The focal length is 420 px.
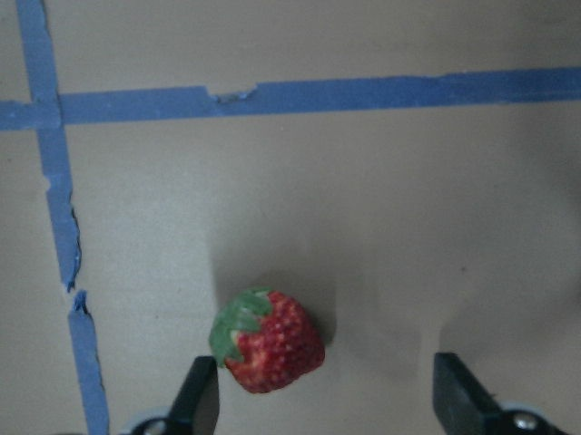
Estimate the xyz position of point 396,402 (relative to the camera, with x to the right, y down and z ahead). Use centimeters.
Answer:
(3.9, 6.9, 15.8)

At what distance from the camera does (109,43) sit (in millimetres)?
135

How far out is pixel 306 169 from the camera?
14.0 cm

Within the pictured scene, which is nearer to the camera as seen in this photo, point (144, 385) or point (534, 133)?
point (534, 133)

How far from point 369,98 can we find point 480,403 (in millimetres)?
95

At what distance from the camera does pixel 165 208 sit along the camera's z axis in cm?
14.6

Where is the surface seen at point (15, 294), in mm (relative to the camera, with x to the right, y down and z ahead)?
(-102, 28, 155)

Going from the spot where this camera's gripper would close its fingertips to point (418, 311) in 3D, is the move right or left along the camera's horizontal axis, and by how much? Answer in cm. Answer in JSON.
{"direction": "right", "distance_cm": 3.3}

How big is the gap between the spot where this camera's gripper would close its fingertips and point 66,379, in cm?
9.9

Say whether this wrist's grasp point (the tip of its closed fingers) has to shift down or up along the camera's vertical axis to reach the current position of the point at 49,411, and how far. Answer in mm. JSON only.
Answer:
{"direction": "down", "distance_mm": 19}

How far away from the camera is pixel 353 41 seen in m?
0.131

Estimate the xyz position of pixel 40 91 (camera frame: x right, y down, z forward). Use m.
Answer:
(-0.083, -0.042, 0.139)

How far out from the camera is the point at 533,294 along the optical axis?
14.6cm

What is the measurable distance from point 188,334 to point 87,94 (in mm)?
91

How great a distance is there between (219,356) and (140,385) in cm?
5.1

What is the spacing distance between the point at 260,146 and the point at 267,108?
0.041 feet

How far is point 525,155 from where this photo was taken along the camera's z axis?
136 mm

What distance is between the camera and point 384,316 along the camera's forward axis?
0.494ft

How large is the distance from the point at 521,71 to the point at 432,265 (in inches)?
2.67

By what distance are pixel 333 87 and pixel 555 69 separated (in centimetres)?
6.8

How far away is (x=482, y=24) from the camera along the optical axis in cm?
12.8

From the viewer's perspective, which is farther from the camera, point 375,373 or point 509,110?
point 375,373

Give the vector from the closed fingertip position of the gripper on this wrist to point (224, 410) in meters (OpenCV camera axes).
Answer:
(-0.038, 0.017, 0.002)

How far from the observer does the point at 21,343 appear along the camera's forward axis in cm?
16.0
